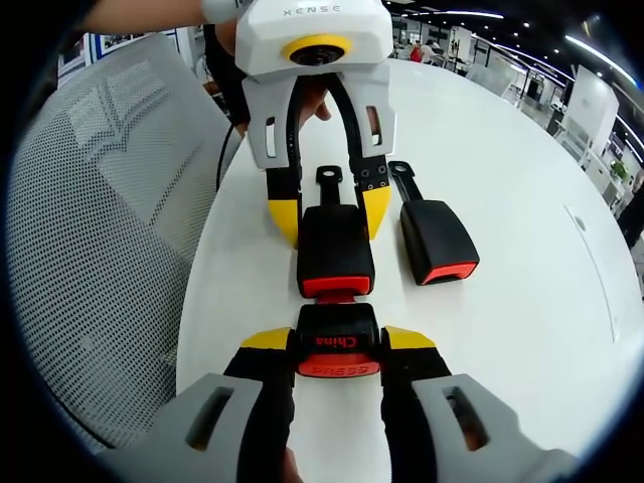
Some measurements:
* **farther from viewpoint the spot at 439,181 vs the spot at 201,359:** spot at 439,181
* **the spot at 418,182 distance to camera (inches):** 9.1
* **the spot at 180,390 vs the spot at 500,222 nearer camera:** spot at 180,390
